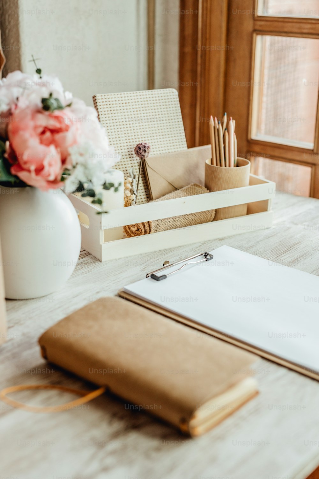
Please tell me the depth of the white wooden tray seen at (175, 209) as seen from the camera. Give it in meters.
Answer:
Roughly 1.155 m.
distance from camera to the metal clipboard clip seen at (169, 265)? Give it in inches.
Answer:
Roughly 42.3 in.
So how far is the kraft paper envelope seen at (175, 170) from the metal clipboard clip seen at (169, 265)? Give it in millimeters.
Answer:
Roughly 248 mm.
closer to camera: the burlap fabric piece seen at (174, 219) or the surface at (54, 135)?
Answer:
The surface at (54, 135).
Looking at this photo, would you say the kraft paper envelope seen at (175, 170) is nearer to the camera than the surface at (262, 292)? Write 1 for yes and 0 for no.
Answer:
0
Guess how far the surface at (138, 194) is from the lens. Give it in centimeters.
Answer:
Roughly 127.3 cm.
